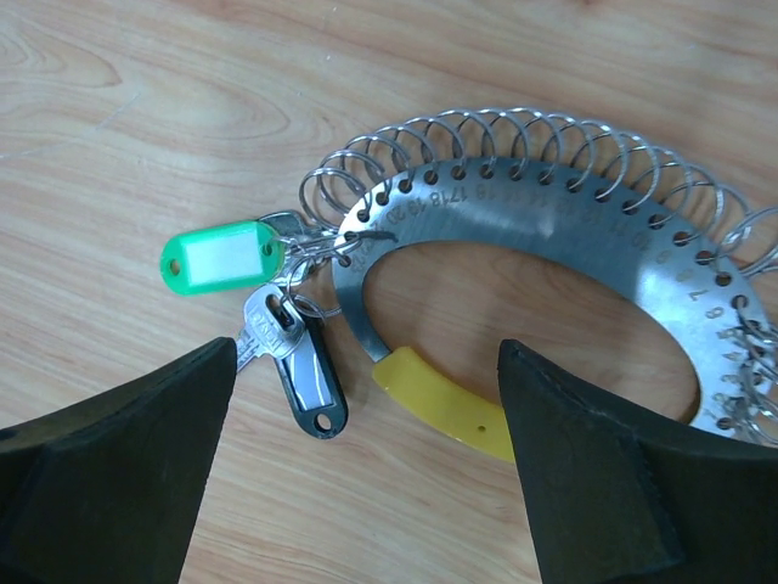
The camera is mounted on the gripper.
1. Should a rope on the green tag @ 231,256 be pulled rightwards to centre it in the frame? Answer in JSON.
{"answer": "yes"}
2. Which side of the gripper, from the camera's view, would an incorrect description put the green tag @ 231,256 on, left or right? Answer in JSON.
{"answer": "right"}
